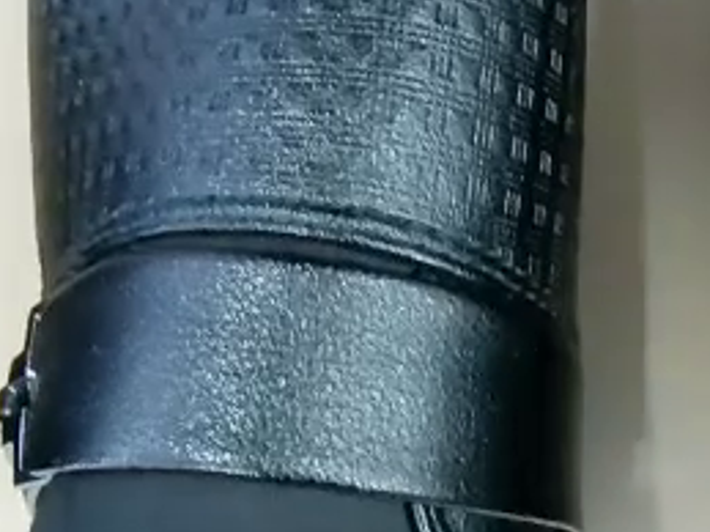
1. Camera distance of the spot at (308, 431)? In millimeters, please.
96 mm
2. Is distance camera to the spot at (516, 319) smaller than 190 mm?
Yes
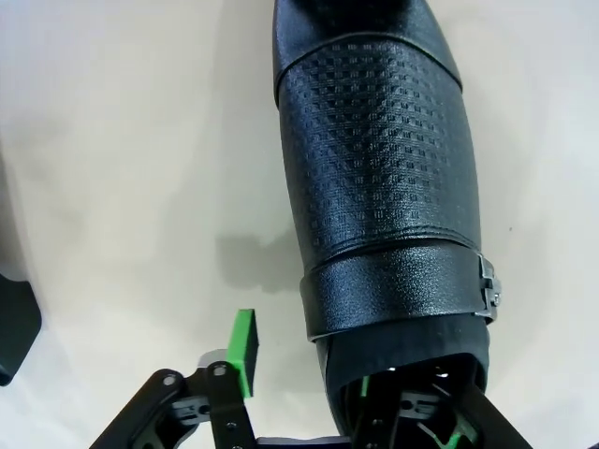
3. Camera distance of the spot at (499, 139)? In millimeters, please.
158 mm
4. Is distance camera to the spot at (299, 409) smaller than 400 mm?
Yes
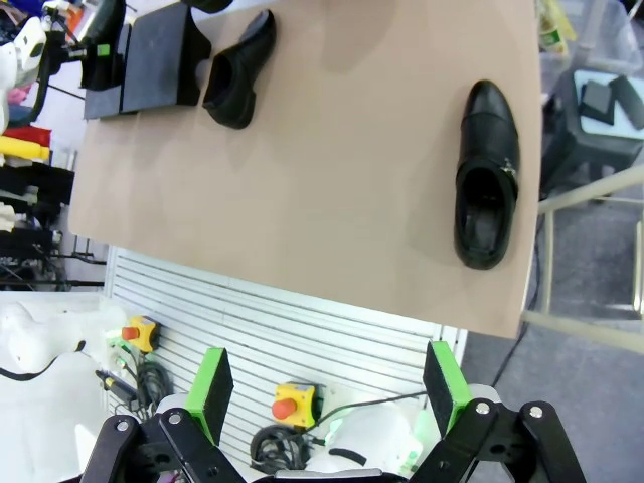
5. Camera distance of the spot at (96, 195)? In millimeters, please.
887 mm
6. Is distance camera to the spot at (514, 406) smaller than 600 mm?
No
